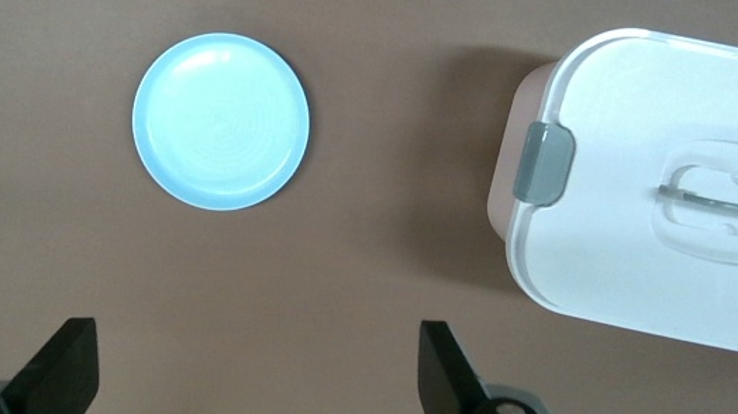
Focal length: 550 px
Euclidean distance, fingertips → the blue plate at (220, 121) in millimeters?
Approx. 429 mm.
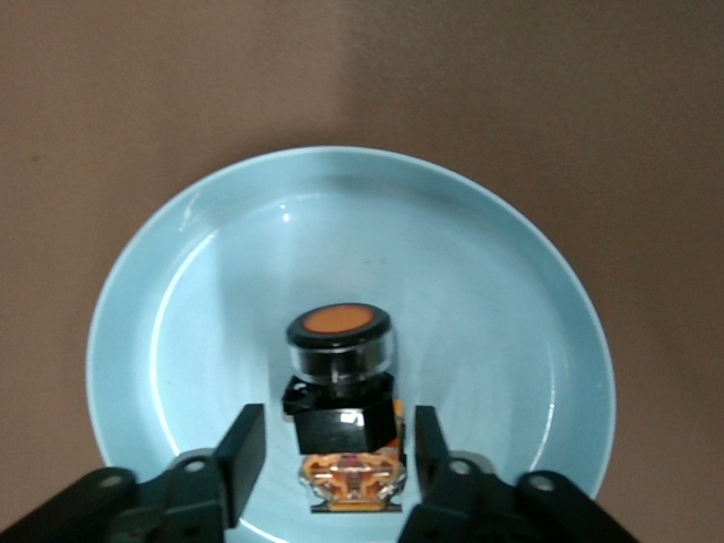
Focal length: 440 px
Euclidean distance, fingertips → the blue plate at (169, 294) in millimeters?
Approx. 83 mm.
